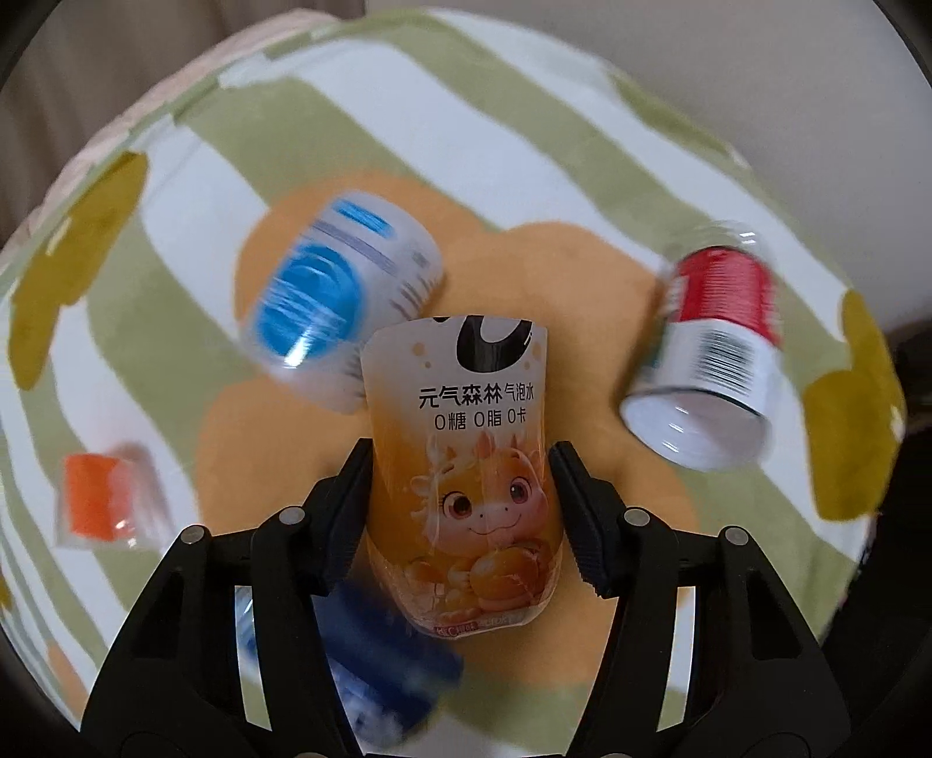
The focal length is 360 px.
Question: Not the length, the width: how wide is the orange cup at (466, 466)?
[A] 4.6 cm [B] 3.0 cm
Answer: A

Question: between the orange cup at (466, 466) and the striped blanket at (524, 146) which is further from camera
[A] the striped blanket [B] the orange cup
Answer: A

